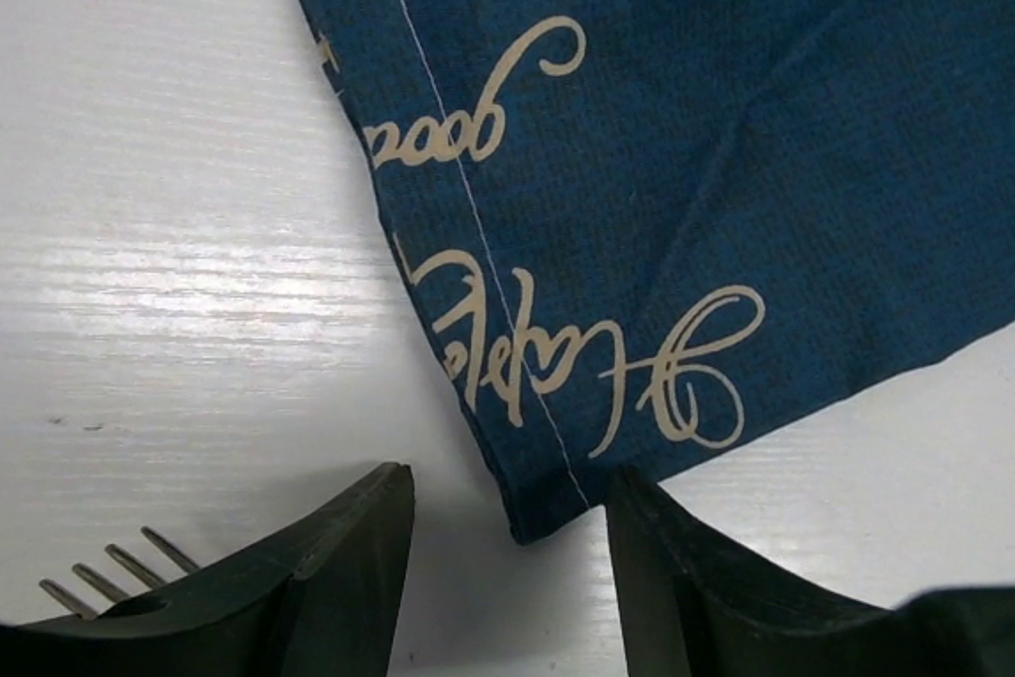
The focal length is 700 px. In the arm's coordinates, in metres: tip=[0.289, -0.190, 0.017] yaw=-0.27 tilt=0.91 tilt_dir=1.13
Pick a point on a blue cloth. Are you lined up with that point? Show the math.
Blue cloth: pixel (691, 202)
Going straight down, the gripper lands at: (504, 478)
Offset right in the picture ≈ 0.044 m
Offset up in the picture ≈ 0.062 m
Picture right, in the arm's axes = (cos(yaw), sin(yaw)) = (cos(-0.27), sin(-0.27)) = (0.964, -0.267)
Picture up, in the arm's axes = (-sin(yaw), cos(yaw)) = (0.267, 0.964)
Move = offset right * picture right + offset up * picture up = 0.044 * (0.964, -0.267) + 0.062 * (0.267, 0.964) = (0.059, 0.048) m
Goal = tip + move = (0.289, -0.190) + (0.059, 0.048) = (0.348, -0.142) m
Length of the move = sqrt(0.059^2 + 0.048^2) = 0.076 m
Lined up (within 0.02 m)? 0.076 >= 0.02, so no
